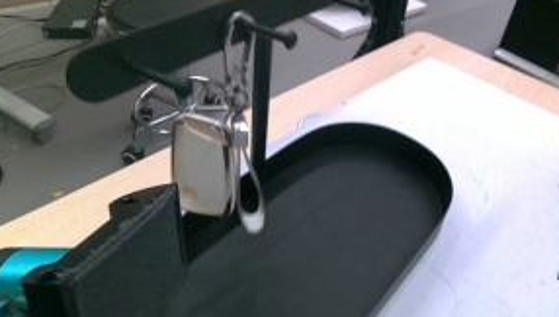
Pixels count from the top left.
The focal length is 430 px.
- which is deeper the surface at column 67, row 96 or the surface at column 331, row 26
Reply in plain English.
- The surface at column 331, row 26.
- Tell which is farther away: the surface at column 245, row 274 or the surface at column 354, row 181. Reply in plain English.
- That would be the surface at column 354, row 181.
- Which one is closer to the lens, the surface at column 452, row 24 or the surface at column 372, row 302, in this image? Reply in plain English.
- The surface at column 372, row 302 is the nearer one.
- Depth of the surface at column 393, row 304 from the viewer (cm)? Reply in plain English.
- Roughly 30.7 cm from the viewpoint.
